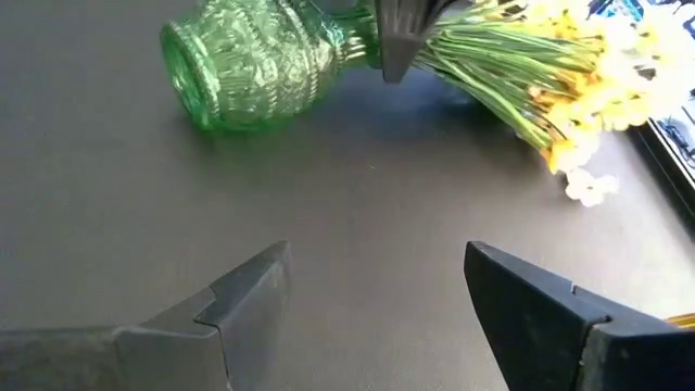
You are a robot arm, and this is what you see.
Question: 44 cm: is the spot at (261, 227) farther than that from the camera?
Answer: No.

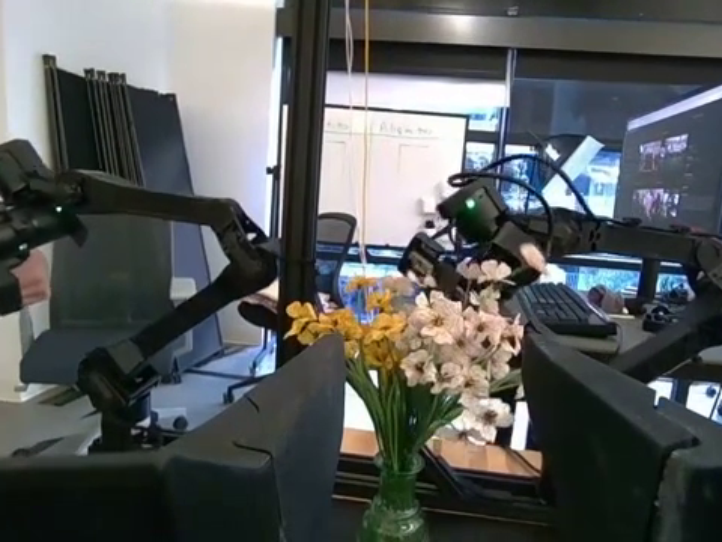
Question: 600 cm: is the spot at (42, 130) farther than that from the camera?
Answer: No.

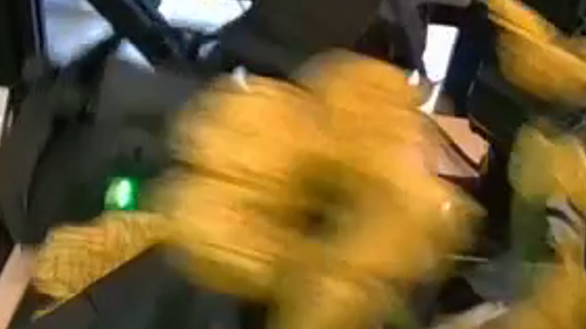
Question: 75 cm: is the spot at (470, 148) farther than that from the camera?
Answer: No.

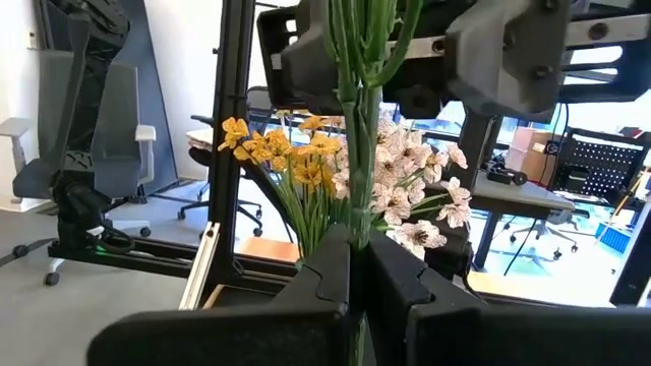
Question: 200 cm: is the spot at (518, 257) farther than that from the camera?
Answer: Yes.

